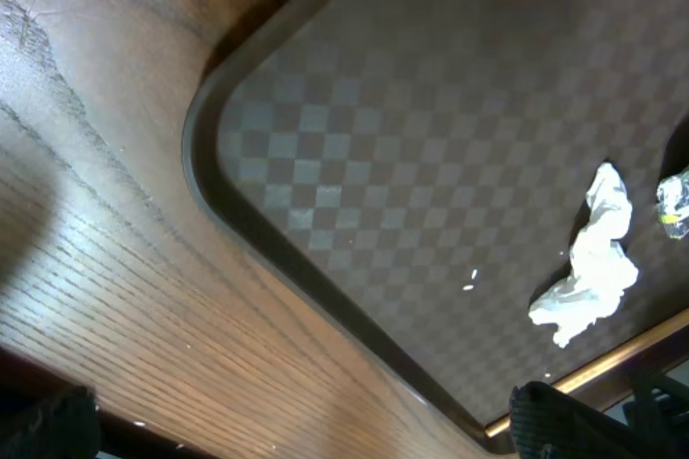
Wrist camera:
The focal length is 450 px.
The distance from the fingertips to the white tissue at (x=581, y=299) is 267 millimeters.
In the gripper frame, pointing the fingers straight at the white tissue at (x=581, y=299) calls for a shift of 183 millimeters to the right and 84 millimeters down.
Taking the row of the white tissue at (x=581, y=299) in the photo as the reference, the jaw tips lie below it.
